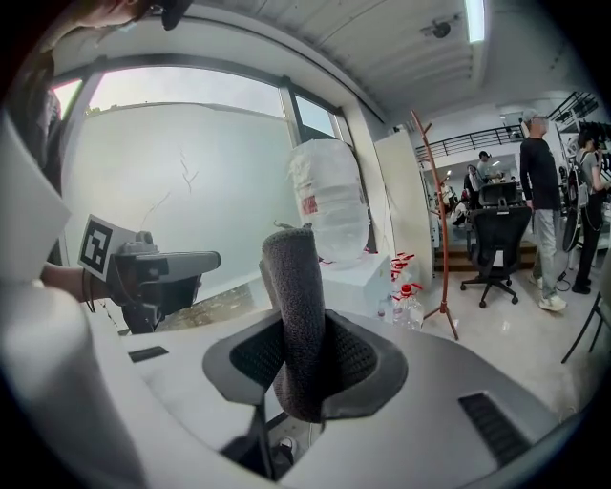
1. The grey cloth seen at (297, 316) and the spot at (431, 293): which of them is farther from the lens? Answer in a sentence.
Comparing the spot at (431, 293) and the grey cloth seen at (297, 316), the more distant object is the spot at (431, 293).
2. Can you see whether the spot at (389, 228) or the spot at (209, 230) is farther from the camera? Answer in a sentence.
Comparing the spot at (389, 228) with the spot at (209, 230), the object at greater depth is the spot at (389, 228).
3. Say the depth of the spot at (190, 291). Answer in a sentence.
The distance from the camera to the spot at (190, 291) is 17.2 centimetres.
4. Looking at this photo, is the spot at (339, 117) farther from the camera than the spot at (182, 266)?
Yes.
